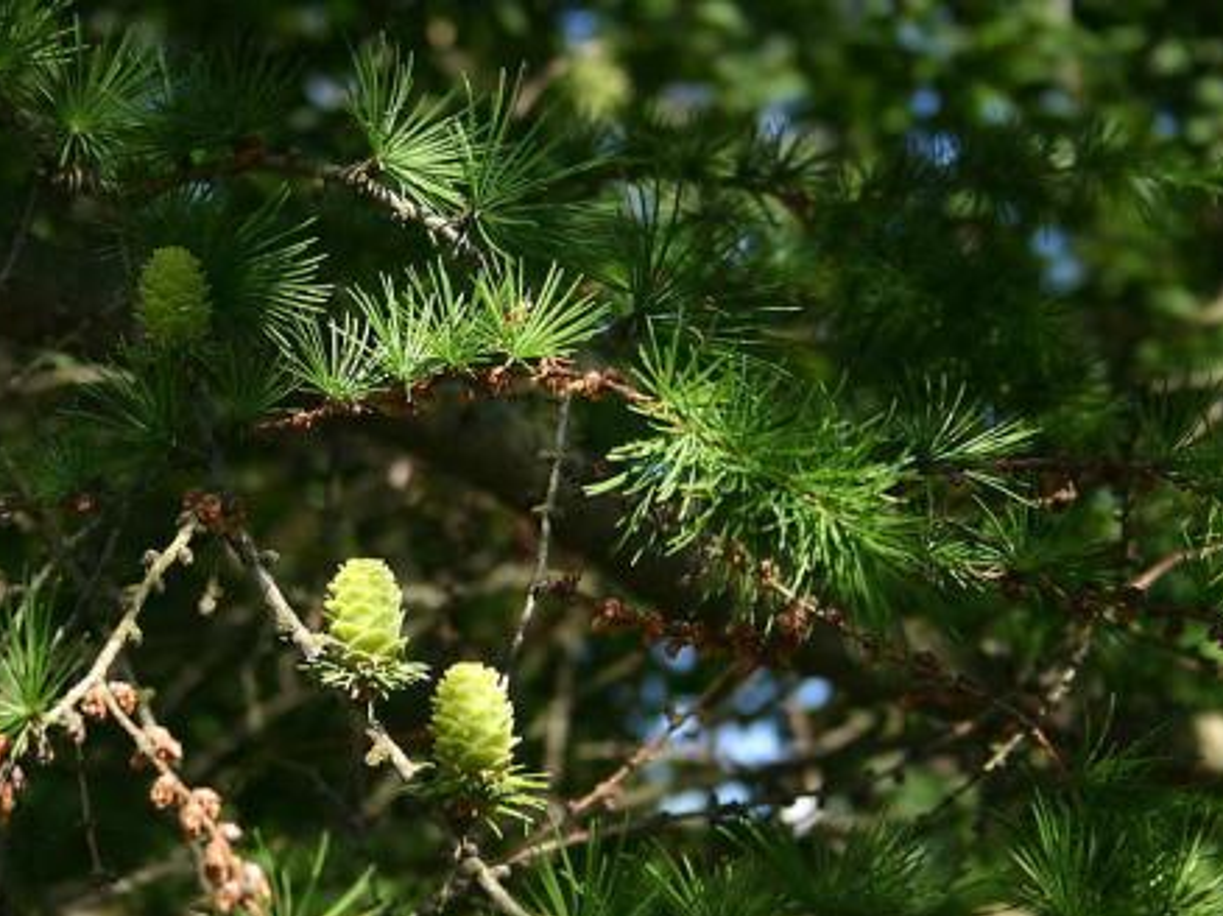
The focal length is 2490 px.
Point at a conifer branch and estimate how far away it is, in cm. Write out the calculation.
Position in the image: (311, 646)
Edges: (230, 534), (409, 780)
Size in pixels = √((409 − 230)² + (780 − 534)²) = 304 px
True size ≈ 6.7 cm
Distance = focal length × true size / size in pixels = 2490 × 6.7 / 304 = 54.9 cm
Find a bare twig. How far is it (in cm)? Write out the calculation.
Position in the image: (543, 532)
Edges: (509, 671), (571, 392)
Size in pixels = √((571 − 509)² + (671 − 392)²) = 286 px
True size ≈ 6.9 cm
Distance = focal length × true size / size in pixels = 2490 × 6.9 / 286 = 60.1 cm
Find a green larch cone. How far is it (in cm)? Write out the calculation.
Position in the image: (473, 724)
Edges: (464, 663), (478, 780)
Size in pixels = √((478 − 464)² + (780 − 663)²) = 118 px
True size ≈ 2.5 cm
Distance = focal length × true size / size in pixels = 2490 × 2.5 / 118 = 52.8 cm
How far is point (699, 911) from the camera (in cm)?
58.2
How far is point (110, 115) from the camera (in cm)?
63.9
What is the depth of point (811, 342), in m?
0.80
